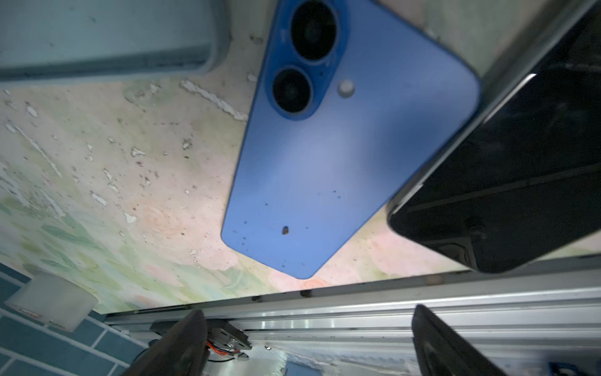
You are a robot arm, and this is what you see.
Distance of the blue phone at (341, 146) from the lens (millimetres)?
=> 88 mm.
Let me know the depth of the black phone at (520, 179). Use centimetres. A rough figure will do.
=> 8 cm.
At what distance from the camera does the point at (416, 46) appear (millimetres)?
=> 63 mm.
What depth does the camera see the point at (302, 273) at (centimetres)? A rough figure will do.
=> 15 cm.
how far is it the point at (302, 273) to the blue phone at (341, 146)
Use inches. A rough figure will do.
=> 4 in.
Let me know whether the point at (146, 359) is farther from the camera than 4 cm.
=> Yep.
